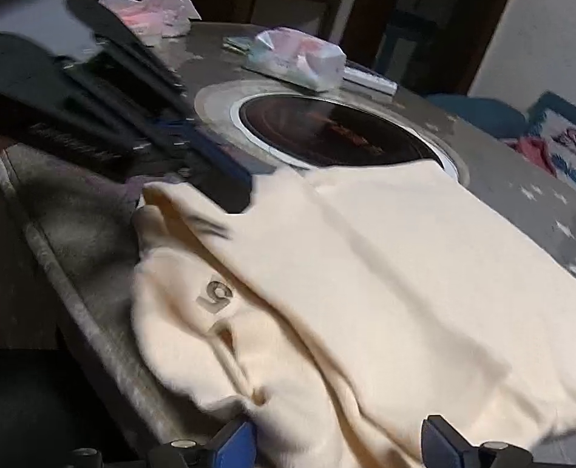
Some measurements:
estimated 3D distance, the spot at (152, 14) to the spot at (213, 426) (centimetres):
64.3
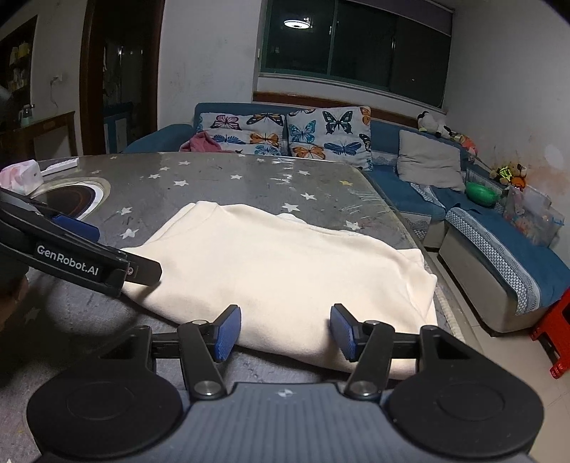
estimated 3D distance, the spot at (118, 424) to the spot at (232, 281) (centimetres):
14.5
